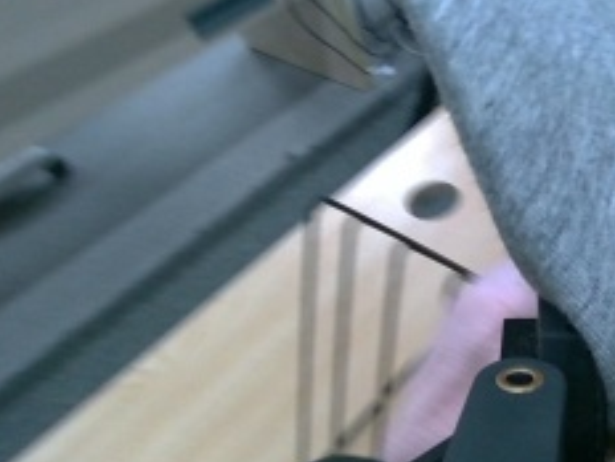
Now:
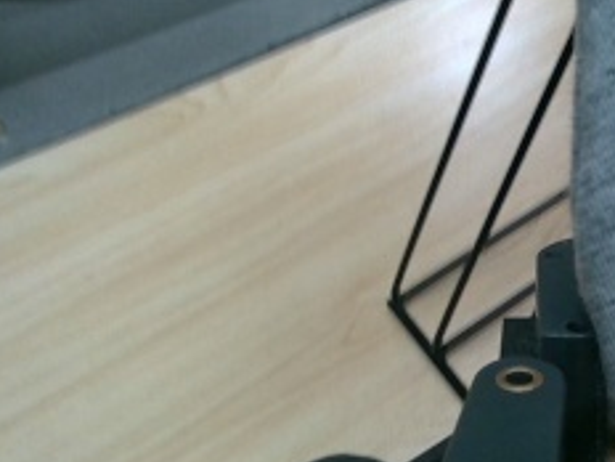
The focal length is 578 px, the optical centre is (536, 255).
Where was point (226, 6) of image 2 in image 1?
[151, 205]
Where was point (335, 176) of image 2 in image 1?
[256, 400]
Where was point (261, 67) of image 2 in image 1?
[190, 329]
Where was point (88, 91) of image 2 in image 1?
[38, 317]
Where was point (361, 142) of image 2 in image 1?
[270, 368]
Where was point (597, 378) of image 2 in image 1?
on the gripper
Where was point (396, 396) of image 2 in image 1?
out of view
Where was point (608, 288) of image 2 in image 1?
moved
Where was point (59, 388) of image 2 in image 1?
out of view
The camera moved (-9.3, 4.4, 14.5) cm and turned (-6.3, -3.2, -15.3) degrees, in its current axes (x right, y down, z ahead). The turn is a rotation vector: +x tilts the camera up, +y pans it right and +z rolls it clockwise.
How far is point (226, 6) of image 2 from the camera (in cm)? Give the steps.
Same point in image 1: (151, 205)
Lens distortion: small
Without the rotation = (151, 205) rotated by (6.3, 3.2, 15.3) degrees = (221, 48)
Shift in y = 48 - 6 = 42 px
Pixels from centre = 48 - 255 = -207 px
Depth = (focal length × move down - pixels from centre × move ahead) / shift = (578 × 4.4 - (-207) × 14.5) / 42 = (2543.2 - (-3001.5)) / 42 = 5544.7 / 42 = 132.0 cm
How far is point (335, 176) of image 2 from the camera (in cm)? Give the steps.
Same point in image 1: (256, 400)
Lens distortion: small
Without the rotation = (256, 400) rotated by (6.3, 3.2, 15.3) degrees = (279, 261)
Shift in y = 261 - 176 = 85 px
Pixels from centre = 261 - 255 = 6 px
Depth = (focal length × move down - pixels from centre × move ahead) / shift = (578 × 4.4 - 6 × 14.5) / 85 = (2543.2 - 87) / 85 = 2456.2 / 85 = 28.9 cm
